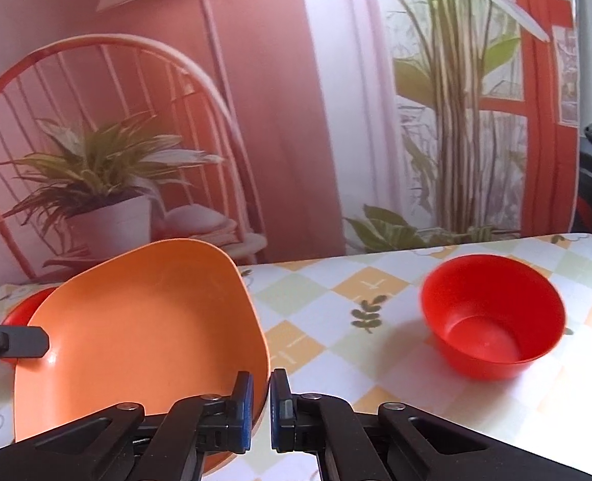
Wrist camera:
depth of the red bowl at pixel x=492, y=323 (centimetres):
30
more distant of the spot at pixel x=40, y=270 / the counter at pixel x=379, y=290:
spot at pixel x=40, y=270
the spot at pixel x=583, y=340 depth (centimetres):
26
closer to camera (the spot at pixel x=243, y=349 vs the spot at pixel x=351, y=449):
spot at pixel x=351, y=449
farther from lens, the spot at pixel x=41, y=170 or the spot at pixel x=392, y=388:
spot at pixel x=41, y=170
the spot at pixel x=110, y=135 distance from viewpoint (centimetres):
45
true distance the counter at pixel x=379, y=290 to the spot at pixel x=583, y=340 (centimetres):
21
